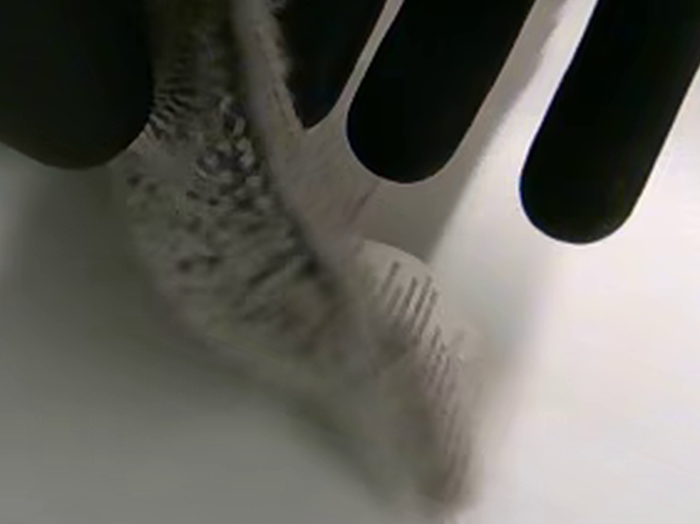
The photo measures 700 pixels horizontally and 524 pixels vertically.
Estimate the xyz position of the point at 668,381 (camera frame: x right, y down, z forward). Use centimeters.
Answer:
(7.8, 2.9, 25.0)

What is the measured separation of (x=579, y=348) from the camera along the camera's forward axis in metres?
0.247

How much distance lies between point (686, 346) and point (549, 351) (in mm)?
42

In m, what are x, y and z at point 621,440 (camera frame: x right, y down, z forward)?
(0.063, 0.041, 0.235)

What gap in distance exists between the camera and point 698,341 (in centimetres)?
26.3

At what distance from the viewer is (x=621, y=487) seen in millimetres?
227

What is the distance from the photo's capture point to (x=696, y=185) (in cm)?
30.4

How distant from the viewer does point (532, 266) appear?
25.9cm

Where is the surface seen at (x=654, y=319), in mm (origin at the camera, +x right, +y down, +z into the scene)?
(79, 15, 262)

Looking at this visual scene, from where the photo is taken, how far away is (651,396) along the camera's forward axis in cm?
24.5

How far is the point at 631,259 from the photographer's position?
27.3cm

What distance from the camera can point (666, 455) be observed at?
0.778ft

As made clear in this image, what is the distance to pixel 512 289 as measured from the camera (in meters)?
0.251
